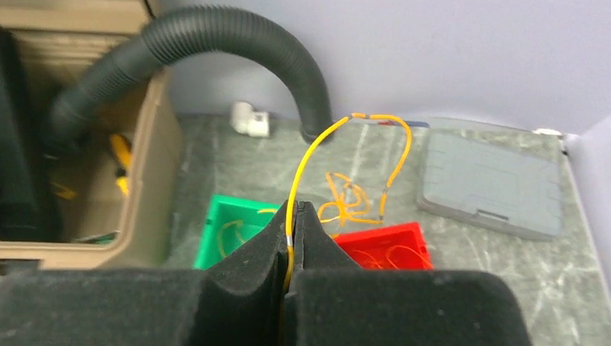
the surface at [248, 253] camera depth: 8.9 cm
depth of the surface at [603, 111]: 54.2 cm
camera-to-surface at [414, 162] distance: 56.6 cm
camera depth of the surface at [311, 32]: 42.8 cm
